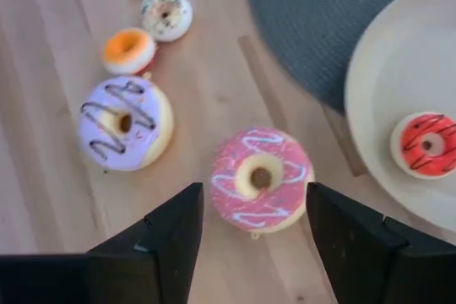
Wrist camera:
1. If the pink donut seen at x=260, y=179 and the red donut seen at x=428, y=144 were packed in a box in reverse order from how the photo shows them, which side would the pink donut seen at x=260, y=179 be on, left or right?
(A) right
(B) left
A
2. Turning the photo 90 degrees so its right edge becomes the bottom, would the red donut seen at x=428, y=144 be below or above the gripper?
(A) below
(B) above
A
